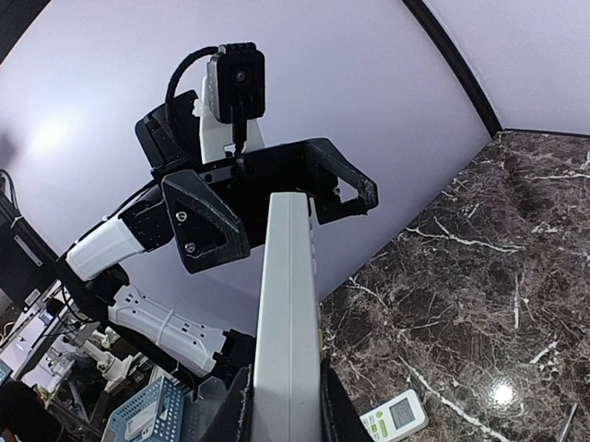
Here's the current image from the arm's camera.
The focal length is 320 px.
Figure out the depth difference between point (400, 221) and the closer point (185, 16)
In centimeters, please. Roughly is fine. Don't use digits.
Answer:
Seventeen centimetres
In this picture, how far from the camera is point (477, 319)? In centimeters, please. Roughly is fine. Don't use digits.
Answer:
Thirty-six centimetres
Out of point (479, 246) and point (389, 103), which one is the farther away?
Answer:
Point (389, 103)
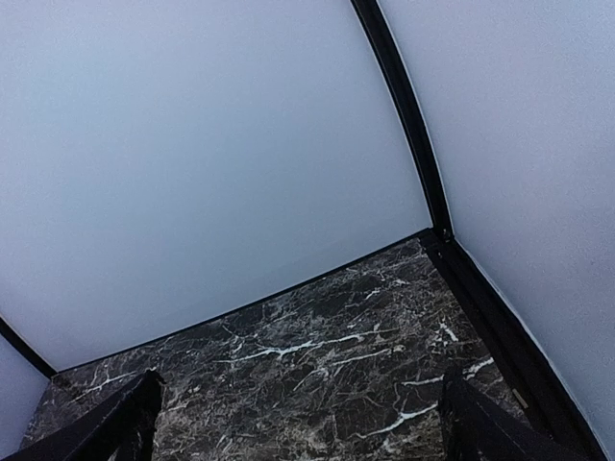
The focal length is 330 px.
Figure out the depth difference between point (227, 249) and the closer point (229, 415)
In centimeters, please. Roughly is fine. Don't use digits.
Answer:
Eighteen centimetres
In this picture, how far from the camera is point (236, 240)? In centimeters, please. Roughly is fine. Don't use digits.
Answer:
Sixty-one centimetres
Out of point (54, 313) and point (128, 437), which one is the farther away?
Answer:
Point (54, 313)
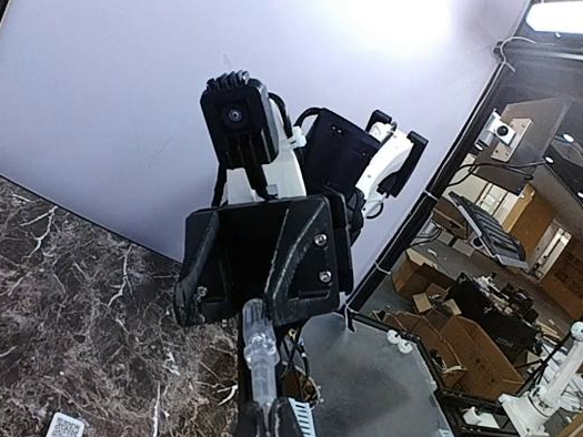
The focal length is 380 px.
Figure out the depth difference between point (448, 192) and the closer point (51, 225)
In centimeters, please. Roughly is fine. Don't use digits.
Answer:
Twenty-one centimetres
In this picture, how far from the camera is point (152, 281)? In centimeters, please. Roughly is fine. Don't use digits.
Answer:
Sixty-four centimetres
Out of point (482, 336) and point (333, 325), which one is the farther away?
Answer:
Point (482, 336)
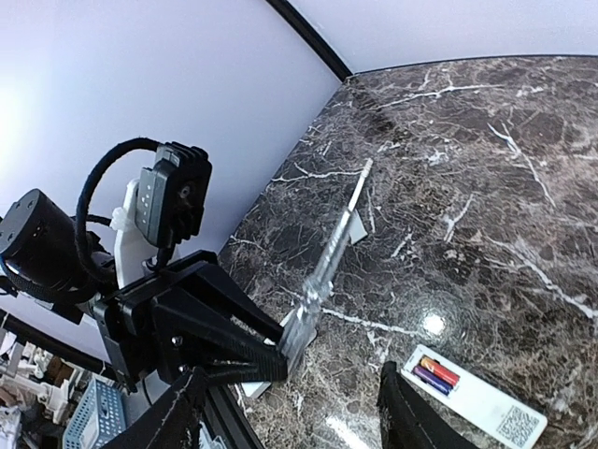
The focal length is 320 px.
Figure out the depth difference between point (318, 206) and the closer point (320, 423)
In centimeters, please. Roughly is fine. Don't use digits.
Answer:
Twenty-four centimetres
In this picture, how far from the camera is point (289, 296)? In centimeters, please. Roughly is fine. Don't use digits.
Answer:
Forty-eight centimetres
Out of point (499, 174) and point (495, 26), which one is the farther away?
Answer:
Point (495, 26)
